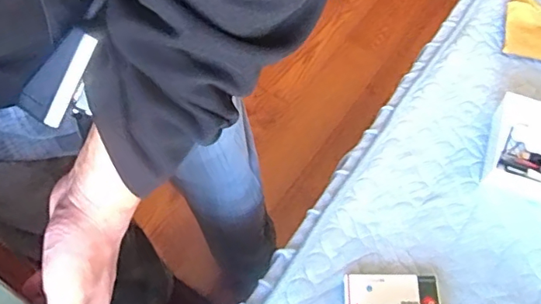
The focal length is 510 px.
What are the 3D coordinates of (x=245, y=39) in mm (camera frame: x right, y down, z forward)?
(-15, -68, 307)

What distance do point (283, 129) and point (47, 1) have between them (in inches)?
43.07

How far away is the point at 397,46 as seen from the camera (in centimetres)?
149.3

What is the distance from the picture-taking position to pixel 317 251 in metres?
0.689

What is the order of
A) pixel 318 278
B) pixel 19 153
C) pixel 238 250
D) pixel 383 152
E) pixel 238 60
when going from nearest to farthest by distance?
1. pixel 238 60
2. pixel 19 153
3. pixel 318 278
4. pixel 383 152
5. pixel 238 250

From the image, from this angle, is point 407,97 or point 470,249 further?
point 407,97

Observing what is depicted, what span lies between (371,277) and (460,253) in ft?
0.466

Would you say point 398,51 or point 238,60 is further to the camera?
point 398,51

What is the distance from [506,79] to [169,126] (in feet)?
2.341

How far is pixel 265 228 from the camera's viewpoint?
1029mm

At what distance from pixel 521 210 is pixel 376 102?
0.730m

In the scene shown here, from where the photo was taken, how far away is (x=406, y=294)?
26.04 inches

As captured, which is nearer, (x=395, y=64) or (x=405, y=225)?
(x=405, y=225)

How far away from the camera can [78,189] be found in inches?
13.51

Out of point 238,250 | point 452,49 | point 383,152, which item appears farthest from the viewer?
point 238,250

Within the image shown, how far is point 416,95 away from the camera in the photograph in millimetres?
819

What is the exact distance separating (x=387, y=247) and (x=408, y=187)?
0.103 meters

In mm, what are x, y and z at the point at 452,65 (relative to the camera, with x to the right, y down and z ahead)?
(316, -150, 851)

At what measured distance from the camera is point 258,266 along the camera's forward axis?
0.981 metres

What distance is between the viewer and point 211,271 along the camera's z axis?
1.167 m

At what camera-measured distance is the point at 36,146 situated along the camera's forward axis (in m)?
0.549

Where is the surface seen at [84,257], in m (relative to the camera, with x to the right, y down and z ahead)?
(-0.118, 0.068, 0.339)

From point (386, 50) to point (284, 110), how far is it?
0.356m
